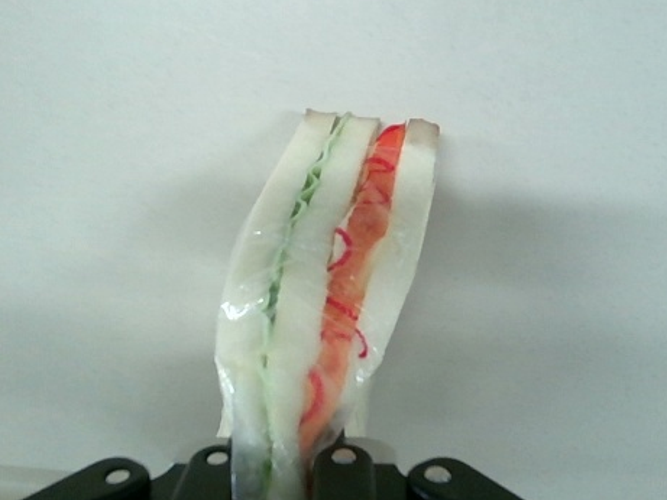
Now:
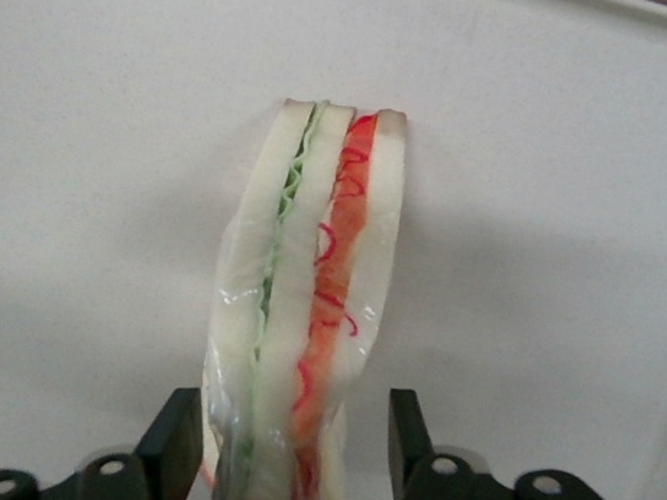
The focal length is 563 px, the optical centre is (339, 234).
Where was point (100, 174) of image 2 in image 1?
[153, 162]
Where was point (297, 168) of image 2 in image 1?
moved
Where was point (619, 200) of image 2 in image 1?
out of view
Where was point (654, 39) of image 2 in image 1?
out of view
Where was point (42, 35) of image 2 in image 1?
[81, 24]
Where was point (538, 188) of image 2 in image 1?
[610, 132]
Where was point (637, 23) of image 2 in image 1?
out of view
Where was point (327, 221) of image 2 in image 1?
moved
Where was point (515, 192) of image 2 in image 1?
[585, 139]
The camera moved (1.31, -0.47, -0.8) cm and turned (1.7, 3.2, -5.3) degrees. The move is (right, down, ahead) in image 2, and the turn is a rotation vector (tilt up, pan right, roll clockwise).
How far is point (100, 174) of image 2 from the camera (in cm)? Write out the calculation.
In image 1: (153, 162)
Lens distortion: small
Corrected for the turn = (153, 162) rotated by (-1.7, -3.2, 5.3) degrees = (125, 159)
Shift in x = 125 − 100 = 25 px
Pixels from centre = 125 − 339 = -214 px
Depth = (focal length × move right − pixels from centre × move ahead) / shift = (563 × 1.31 − (-214) × (-0.8)) / 25 = (737.53 − 171.2) / 25 = 566.33 / 25 = 22.7 cm
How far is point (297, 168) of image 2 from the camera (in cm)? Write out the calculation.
In image 1: it moved, so can't triangulate
Estimated depth ≈ 17.3 cm
